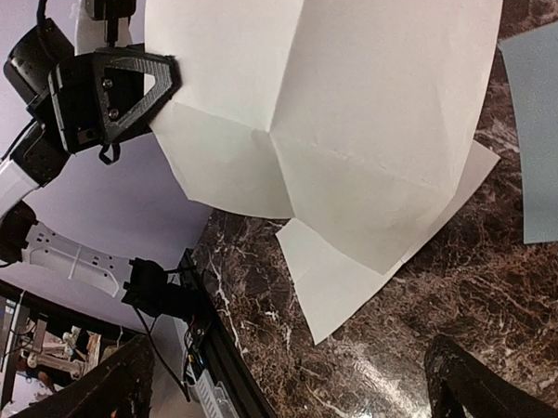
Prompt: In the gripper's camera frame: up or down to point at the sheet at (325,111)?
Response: From the wrist cam's viewpoint, getting the tool on the sheet at (325,111) means going up.

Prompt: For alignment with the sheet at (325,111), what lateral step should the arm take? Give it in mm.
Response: To line the gripper up with the sheet at (325,111), it needs to move 16 mm to the right.

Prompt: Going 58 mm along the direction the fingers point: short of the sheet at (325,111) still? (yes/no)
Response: yes

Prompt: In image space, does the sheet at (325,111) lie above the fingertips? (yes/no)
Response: Yes.

